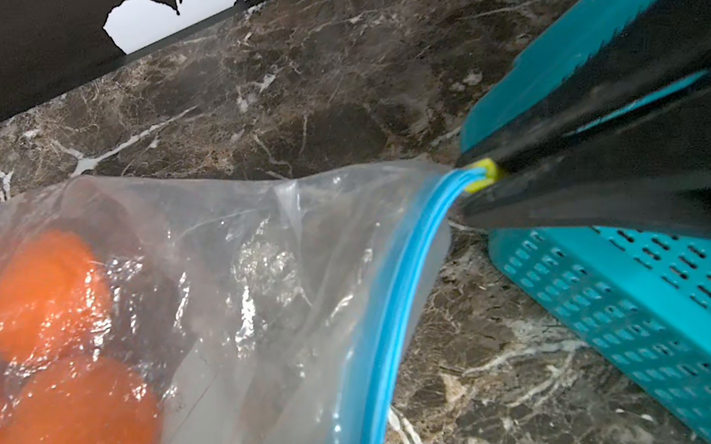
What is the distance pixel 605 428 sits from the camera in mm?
266

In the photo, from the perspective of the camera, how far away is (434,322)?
0.284 m

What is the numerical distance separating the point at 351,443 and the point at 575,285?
0.178 meters

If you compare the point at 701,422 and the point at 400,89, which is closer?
the point at 701,422

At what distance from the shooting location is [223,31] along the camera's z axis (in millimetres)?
396

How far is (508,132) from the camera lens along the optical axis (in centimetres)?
14.1

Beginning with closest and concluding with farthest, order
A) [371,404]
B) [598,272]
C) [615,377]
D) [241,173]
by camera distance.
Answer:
1. [371,404]
2. [598,272]
3. [615,377]
4. [241,173]

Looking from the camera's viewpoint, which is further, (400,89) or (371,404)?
(400,89)

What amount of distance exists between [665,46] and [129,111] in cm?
34.9

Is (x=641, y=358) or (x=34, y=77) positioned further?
(x=34, y=77)

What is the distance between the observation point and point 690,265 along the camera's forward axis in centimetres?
31.2

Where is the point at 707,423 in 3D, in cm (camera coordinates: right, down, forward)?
(15.5, 8.8, 24.5)

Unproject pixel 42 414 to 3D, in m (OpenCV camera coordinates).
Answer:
(-0.157, 0.092, 0.193)

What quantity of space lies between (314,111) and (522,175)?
246 millimetres

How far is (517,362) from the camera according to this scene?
0.277 metres

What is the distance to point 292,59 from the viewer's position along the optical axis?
1.255 ft

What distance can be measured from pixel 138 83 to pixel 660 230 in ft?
1.200

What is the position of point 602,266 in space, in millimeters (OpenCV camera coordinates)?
(87, 16, 190)

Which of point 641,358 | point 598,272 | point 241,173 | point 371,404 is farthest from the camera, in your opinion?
point 241,173

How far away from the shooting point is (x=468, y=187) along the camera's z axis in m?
0.143

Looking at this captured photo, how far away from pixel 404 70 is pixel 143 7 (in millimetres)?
242

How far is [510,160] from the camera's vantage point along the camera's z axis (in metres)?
0.143

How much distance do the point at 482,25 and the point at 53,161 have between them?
36.6cm
